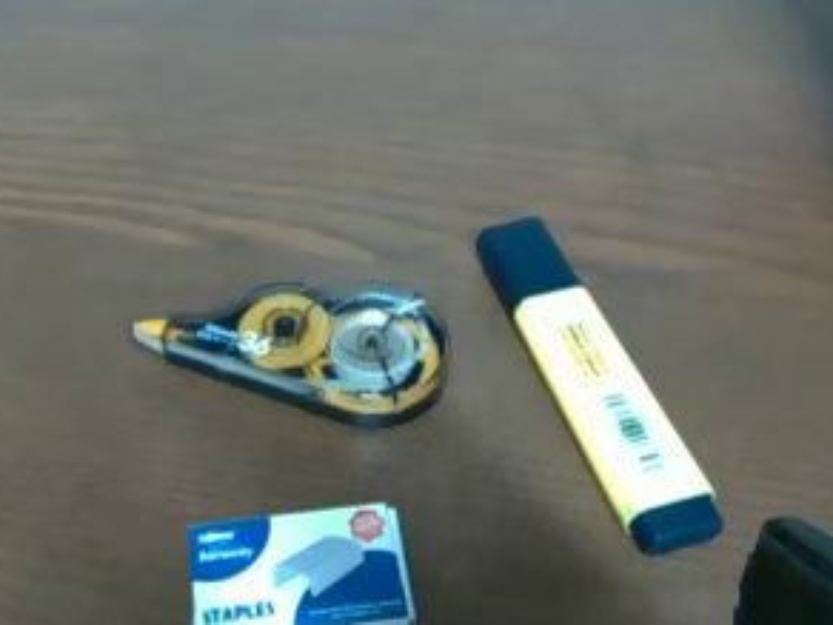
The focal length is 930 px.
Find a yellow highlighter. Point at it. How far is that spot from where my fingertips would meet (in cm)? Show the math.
Where the fingertips would meet: at (299, 569), depth ~ 9.5 cm
Yellow highlighter: at (646, 466), depth ~ 24.3 cm
Ahead = object depth - fingertip depth = 24.3 - 9.5 = 14.8 cm
Right of the fingertips ~ 9.0 cm
Down from the fingertips ~ 2.5 cm
Straight-line distance = sqrt(ahead**2 + right**2 + down**2) = sqrt(14.8**2 + 9.0**2 + 2.5**2) = 17.5 cm
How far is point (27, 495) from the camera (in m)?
0.260
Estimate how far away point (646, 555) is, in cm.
24.0
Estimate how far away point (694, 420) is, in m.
0.270
